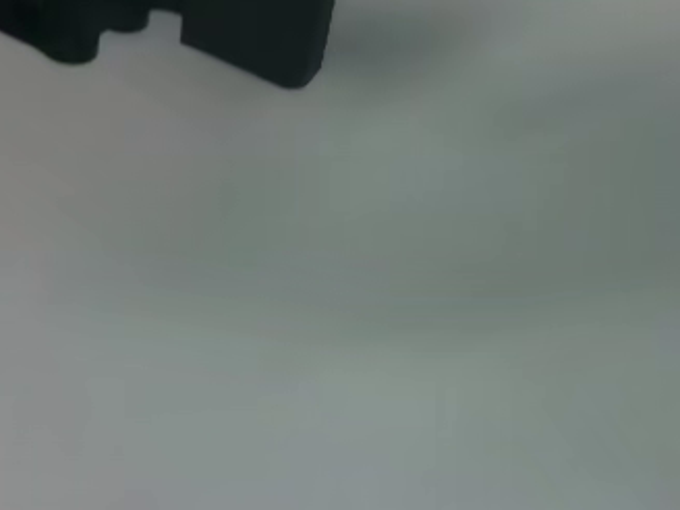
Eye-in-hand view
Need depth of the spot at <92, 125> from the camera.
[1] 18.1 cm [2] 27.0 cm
[2] 27.0 cm
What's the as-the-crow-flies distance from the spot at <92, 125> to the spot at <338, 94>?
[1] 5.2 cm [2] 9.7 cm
[1] 5.2 cm
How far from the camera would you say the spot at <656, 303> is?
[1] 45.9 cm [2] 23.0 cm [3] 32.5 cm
[2] 23.0 cm
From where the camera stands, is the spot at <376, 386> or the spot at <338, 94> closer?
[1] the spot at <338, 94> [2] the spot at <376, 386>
[2] the spot at <376, 386>
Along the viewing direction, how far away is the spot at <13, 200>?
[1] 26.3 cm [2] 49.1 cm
[1] 26.3 cm
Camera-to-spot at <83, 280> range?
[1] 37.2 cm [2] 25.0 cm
[2] 25.0 cm
